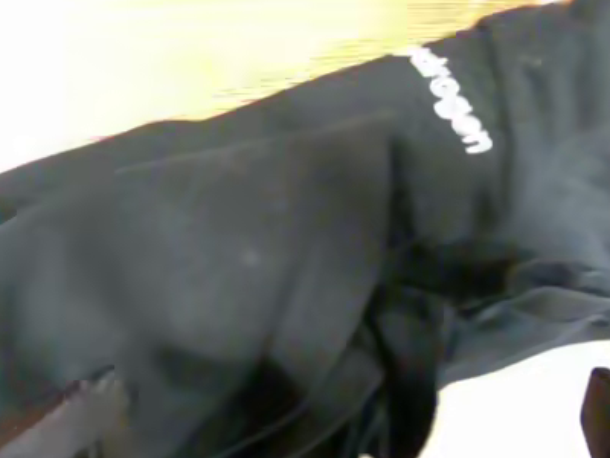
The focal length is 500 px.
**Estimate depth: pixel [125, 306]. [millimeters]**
approximately 131 millimeters

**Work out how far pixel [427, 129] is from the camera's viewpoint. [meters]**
approximately 0.181 meters

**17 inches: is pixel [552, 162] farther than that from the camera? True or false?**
false

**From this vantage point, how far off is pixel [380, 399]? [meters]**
approximately 0.160 meters

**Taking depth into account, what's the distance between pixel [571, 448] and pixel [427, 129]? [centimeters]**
approximately 18.4 centimeters

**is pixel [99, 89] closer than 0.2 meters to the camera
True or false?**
true

